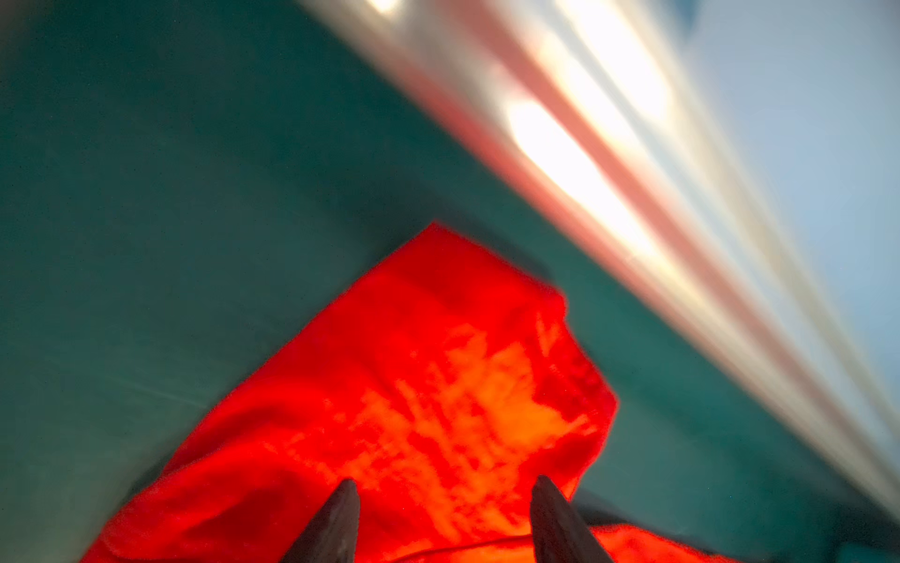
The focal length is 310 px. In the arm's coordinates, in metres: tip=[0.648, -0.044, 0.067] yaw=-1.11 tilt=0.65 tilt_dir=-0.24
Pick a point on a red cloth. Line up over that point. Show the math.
Red cloth: pixel (436, 391)
Spot straight below the gripper: (394, 425)
Gap right in the picture ≈ 0.020 m
Gap up in the picture ≈ 0.011 m
Picture right, in the arm's axes = (cos(yaw), sin(yaw)) = (cos(-1.11), sin(-1.11)) = (0.445, -0.896)
Picture up, in the arm's axes = (-sin(yaw), cos(yaw)) = (0.896, 0.445)
Move = gap right * picture right + gap up * picture up = 0.020 * (0.445, -0.896) + 0.011 * (0.896, 0.445) = (0.019, -0.013) m
New position = tip + move = (0.648, -0.044) + (0.019, -0.013) = (0.667, -0.057) m
Distance to move = sqrt(0.019^2 + (-0.013)^2) = 0.023 m
Lined up already (within 0.02 m)? 0.023 >= 0.02, so no
